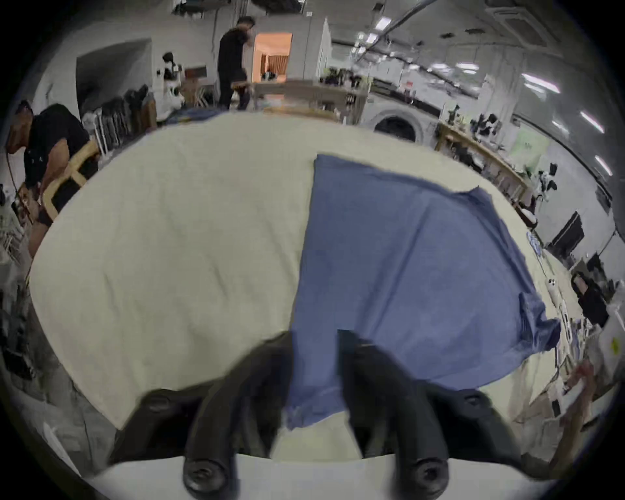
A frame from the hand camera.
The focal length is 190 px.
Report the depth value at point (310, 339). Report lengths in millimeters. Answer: Depth: 168 millimeters.
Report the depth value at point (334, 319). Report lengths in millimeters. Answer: Depth: 182 millimeters.
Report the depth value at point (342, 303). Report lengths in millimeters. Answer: Depth: 194 millimeters.
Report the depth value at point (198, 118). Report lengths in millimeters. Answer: Depth: 571 millimeters.
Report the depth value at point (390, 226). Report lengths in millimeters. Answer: Depth: 278 millimeters.
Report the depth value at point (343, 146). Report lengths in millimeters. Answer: Depth: 512 millimeters.
